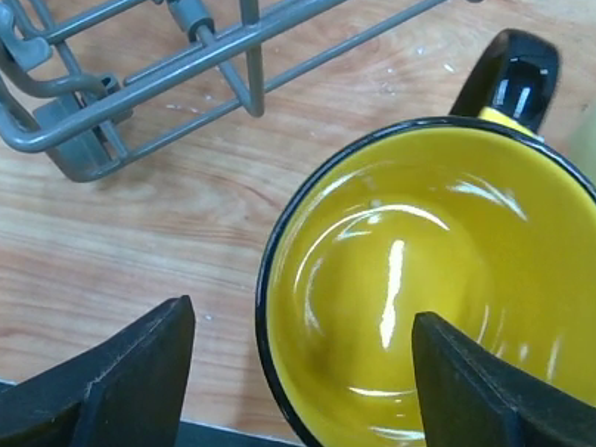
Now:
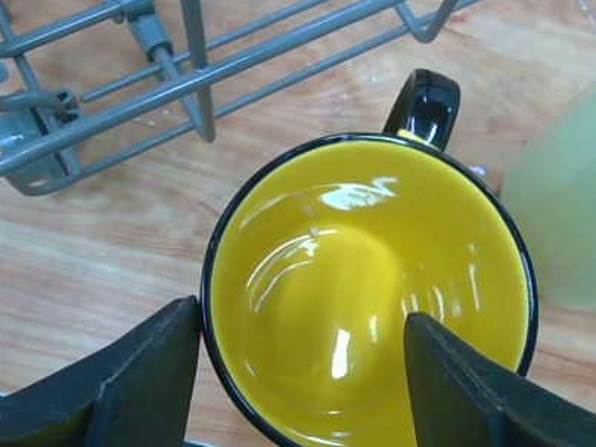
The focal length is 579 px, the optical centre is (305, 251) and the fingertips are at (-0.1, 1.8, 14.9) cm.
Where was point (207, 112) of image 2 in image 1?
[256, 78]
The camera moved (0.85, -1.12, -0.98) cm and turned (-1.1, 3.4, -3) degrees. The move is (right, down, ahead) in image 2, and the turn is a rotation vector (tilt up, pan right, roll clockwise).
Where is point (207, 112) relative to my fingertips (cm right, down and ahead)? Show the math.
Same point in image 1: (256, 78)
Lens distortion: small
Without the rotation = (256, 78) rotated by (1.1, -3.4, 3) degrees = (230, 61)
Shift in y = 61 - 112 = -51 px
Pixels from centre = 61 - 251 = -190 px
Depth = (focal length · move down - pixels from centre · move ahead) / shift = (579 · (-1.12) - (-190) · (-0.98)) / (-51) = (-648.48 - 186.2) / (-51) = -834.68 / (-51) = 16.4 cm
Right of the camera = (x - centre x) · depth / focal length = (207 - 305) · 16.4 / 579 = -2.8 cm
Down from the camera = (y - centre y) · depth / focal length = (112 - 251) · 16.4 / 579 = -3.9 cm
From the fingertips = (right, down, depth) - fingertips = (-2.8, -3.9, 16.4) - (-0.1, 1.8, 14.9) = (-2.7, -5.7, 1.5) cm
If I closed now, would that point be between the fingertips? no
